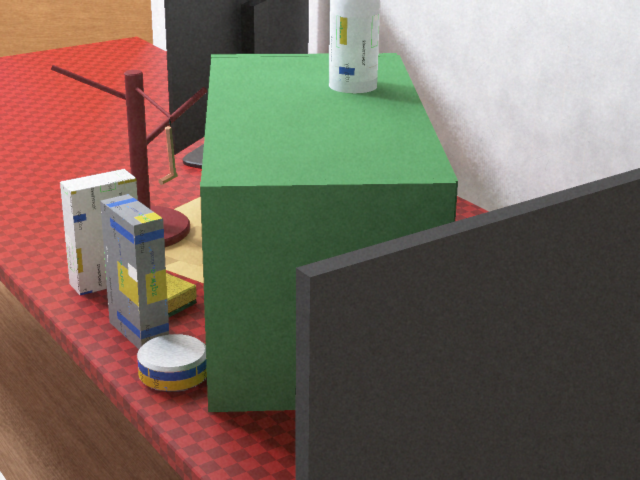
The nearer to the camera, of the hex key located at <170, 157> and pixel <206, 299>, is pixel <206, 299>.
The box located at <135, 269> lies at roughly 1.37 m from the camera.
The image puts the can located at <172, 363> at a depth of 1.33 m.
